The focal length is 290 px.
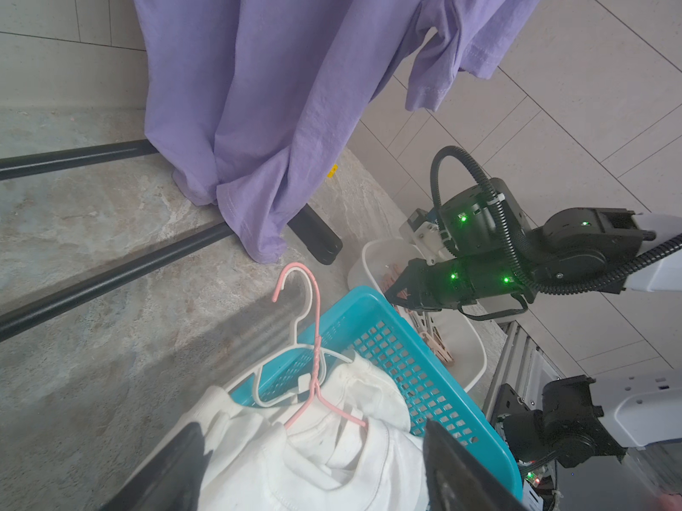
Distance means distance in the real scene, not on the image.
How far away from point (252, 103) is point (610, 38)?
599mm

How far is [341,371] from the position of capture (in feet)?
0.972

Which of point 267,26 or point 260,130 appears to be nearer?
point 267,26

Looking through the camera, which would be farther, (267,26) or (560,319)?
(560,319)

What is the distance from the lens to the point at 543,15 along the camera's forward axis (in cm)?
56.0

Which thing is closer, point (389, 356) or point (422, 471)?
point (422, 471)

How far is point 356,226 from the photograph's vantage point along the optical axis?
57.9 cm

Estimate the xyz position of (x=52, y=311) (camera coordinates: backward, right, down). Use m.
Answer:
(-0.221, -0.248, 0.044)

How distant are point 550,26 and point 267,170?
58.0 cm

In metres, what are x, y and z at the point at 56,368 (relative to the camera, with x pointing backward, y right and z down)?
(-0.222, -0.248, 0.092)

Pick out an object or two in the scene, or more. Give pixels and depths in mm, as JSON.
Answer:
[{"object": "crumpled white t-shirt", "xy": [253, 459], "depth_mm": 168}, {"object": "teal basket", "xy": [387, 354], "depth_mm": 356}]

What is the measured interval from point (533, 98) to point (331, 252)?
1.627ft

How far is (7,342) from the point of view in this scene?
0.700 ft

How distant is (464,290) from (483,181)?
11.9cm

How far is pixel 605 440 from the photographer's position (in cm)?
37.8

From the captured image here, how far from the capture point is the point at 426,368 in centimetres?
34.2

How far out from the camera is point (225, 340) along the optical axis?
0.316 meters

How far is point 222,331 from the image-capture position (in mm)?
320
